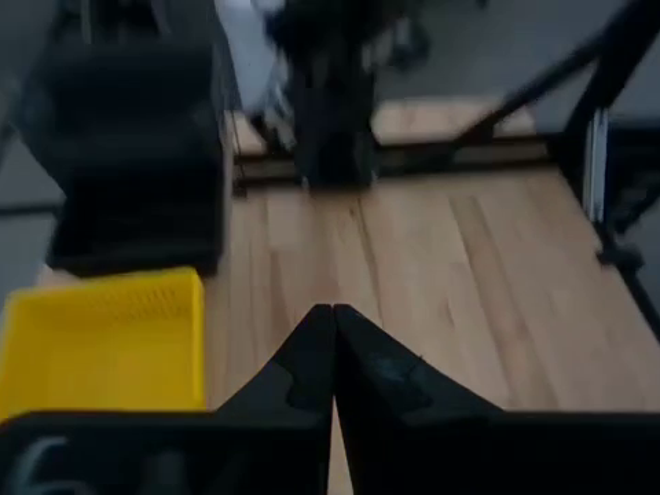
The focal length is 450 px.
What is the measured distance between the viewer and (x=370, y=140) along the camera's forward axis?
0.698m

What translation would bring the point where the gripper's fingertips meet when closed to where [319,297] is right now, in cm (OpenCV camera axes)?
(-1.7, 4.7, 48.7)

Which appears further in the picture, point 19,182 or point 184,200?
point 19,182

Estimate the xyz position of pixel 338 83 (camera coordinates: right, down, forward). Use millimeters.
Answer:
(7, -140, 381)

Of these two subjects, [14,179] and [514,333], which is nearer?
[514,333]

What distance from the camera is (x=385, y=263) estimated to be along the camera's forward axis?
63.2cm

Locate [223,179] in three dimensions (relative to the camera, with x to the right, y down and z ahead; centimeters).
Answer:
(-11.0, -7.0, 45.5)

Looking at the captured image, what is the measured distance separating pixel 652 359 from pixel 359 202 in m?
0.423

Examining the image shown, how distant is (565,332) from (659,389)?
11.1 centimetres

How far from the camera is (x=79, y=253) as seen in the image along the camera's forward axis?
1.337ft

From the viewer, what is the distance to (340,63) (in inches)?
14.85

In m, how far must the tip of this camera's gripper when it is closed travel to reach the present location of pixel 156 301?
0.296

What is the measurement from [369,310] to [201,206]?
0.839ft

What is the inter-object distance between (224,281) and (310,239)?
5.39 inches

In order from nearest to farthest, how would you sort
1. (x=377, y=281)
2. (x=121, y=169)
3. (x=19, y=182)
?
1. (x=121, y=169)
2. (x=377, y=281)
3. (x=19, y=182)

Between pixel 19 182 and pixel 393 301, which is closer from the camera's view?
pixel 393 301

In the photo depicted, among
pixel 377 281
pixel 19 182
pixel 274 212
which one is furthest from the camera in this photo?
pixel 19 182

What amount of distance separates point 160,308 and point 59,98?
0.277m

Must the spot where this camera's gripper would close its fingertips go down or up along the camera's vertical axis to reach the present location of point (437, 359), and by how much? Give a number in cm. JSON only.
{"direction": "down", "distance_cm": 11.7}

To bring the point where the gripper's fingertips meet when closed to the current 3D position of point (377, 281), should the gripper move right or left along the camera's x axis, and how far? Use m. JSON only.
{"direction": "right", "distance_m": 0.062}

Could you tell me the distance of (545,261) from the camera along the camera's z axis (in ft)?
2.107

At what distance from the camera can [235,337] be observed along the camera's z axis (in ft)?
1.835

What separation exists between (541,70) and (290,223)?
7.347 ft

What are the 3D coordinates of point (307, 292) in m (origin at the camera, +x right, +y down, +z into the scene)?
(-0.031, 0.060, 0.601)

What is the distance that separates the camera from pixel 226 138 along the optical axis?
48.2 centimetres

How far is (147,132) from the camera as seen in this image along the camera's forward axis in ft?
1.342

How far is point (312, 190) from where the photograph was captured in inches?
27.89
